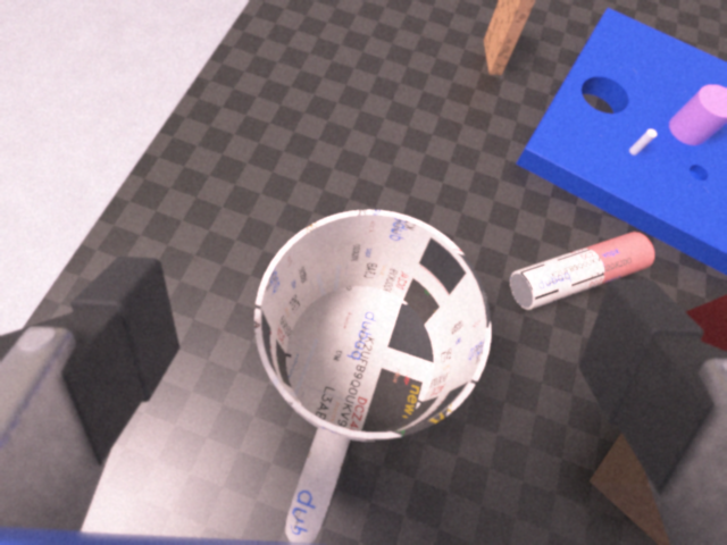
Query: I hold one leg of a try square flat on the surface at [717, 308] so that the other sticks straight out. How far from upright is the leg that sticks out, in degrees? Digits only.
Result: 90
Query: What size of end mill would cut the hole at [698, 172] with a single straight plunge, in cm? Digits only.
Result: 1.0
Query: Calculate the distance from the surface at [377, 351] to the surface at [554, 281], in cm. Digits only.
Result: 8.4
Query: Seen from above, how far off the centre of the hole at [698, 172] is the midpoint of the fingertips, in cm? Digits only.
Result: 20.8
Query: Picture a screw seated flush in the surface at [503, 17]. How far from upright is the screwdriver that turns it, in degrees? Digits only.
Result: 90
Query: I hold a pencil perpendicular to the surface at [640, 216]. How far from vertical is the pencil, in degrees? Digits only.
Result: 89
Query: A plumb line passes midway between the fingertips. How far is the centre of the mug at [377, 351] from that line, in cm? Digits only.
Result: 1.2
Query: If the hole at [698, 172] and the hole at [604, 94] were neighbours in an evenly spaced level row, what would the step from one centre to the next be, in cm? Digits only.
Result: 6.3
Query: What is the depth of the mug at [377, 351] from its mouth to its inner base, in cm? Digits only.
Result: 5.9
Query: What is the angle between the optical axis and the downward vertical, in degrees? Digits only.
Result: 23
